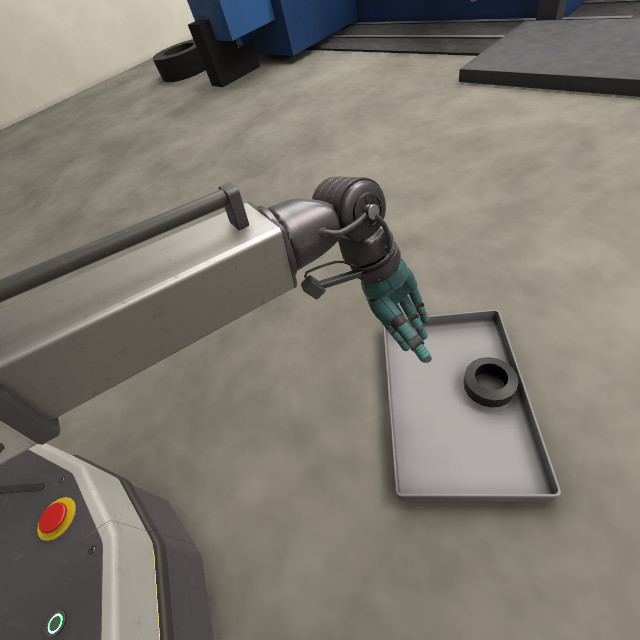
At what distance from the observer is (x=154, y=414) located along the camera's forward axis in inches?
31.99

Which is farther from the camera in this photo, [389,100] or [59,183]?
[59,183]

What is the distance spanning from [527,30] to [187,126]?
1704 millimetres

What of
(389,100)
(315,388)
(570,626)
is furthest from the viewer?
(389,100)

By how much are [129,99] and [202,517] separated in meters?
2.94

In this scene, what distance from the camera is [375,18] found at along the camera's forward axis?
2313mm

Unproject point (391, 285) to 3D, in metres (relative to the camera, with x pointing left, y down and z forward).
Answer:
(-0.093, -0.045, 0.466)

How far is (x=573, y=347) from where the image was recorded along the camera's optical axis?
69.6 centimetres

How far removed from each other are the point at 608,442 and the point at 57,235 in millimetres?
1869

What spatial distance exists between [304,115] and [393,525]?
5.643 ft

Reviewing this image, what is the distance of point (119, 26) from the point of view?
9.931ft

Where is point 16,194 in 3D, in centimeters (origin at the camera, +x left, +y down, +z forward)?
(158.2, -65.4, 186.8)

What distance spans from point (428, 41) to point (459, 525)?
228.8 centimetres

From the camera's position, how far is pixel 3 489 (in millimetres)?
482

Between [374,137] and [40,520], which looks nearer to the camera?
[40,520]

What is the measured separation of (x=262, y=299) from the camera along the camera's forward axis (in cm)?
36.6

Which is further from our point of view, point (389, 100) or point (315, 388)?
point (389, 100)

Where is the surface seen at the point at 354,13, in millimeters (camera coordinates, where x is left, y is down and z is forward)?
(-228, -2022, 2363)

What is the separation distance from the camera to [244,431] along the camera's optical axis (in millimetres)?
737

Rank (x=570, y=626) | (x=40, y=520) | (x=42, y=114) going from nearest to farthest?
(x=40, y=520), (x=570, y=626), (x=42, y=114)

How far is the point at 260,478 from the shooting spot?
2.198ft

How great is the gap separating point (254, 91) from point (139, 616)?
235.2cm

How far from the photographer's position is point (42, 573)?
1.328ft
